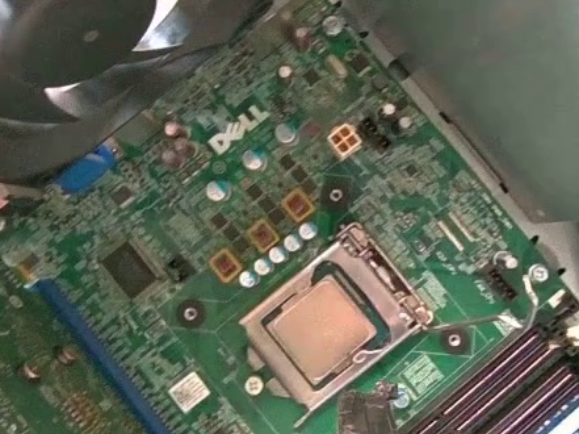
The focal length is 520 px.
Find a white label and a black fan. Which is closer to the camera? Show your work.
White label: at (189, 392), depth ≈ 20.6 cm
Black fan: at (32, 20), depth ≈ 10.2 cm
Comparison: 10.2 < 20.6
Answer: black fan
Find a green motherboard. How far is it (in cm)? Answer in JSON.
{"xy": [290, 146], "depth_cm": 21.3}
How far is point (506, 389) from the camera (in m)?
0.203
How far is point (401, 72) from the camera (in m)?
0.224
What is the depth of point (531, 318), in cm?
20.9
